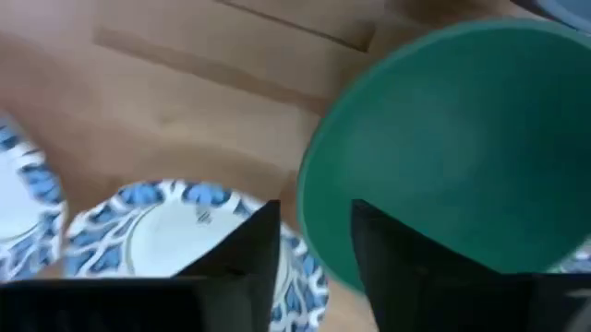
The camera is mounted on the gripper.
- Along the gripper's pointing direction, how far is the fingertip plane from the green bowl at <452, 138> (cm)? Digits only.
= 8
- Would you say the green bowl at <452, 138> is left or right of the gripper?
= right
